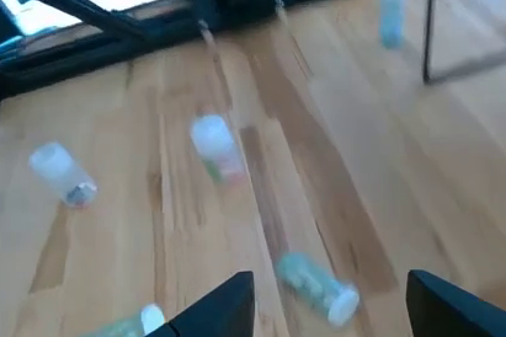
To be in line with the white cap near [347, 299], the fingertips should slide 21 millimetres to the right.
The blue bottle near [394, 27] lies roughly 433 millimetres from the fingertips.
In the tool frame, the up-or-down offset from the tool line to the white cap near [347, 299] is 90 millimetres down.
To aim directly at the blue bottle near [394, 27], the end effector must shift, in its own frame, up.
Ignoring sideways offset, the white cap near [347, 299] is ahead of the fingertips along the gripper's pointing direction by 137 millimetres.
